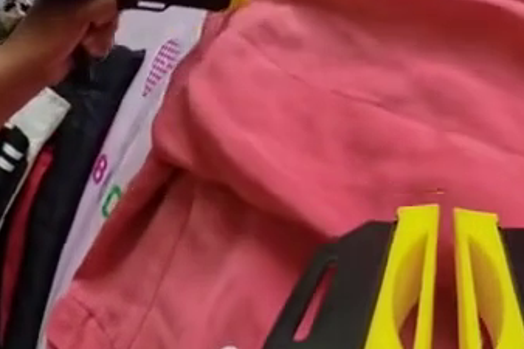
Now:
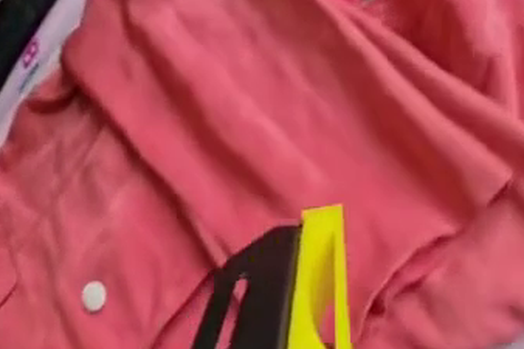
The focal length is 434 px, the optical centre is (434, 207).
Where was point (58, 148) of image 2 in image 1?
[153, 234]
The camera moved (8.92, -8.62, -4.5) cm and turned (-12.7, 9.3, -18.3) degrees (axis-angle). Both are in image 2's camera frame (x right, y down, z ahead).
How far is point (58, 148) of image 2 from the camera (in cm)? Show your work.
Match in image 1: (153, 234)
Lens distortion: too large to triangulate
Depth ≈ 36.5 cm
